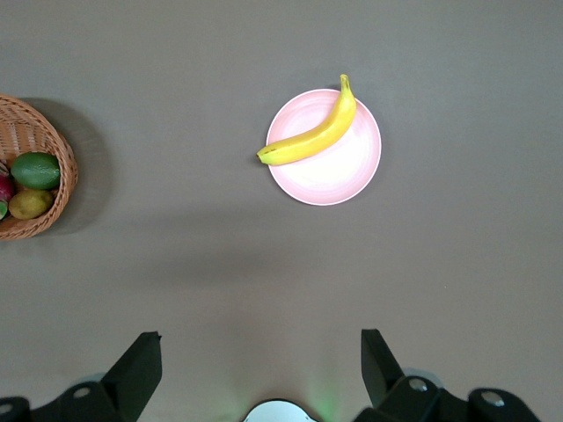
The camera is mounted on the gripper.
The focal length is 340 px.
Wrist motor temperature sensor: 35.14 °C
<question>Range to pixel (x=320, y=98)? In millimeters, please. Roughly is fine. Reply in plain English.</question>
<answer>The depth of pixel (x=320, y=98) is 582mm.</answer>
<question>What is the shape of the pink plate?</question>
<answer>Round</answer>
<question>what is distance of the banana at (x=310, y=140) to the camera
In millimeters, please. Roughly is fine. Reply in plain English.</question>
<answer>The z-distance from the camera to the banana at (x=310, y=140) is 561mm.</answer>
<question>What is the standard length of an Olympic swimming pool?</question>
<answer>50 metres</answer>
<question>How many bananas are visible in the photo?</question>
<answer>One</answer>
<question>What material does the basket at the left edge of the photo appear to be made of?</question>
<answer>Woven wicker</answer>
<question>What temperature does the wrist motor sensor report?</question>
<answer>35.14 °C</answer>
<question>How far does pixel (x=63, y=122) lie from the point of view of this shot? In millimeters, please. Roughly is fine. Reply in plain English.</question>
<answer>Pixel (x=63, y=122) is at a depth of 610mm.</answer>
